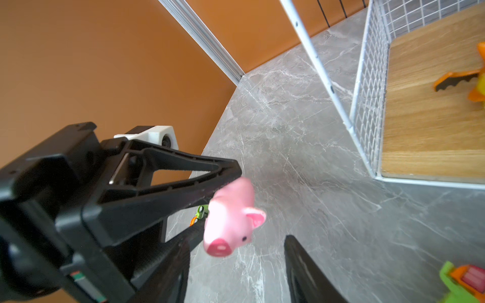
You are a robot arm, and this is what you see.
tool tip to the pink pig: 1.2 cm
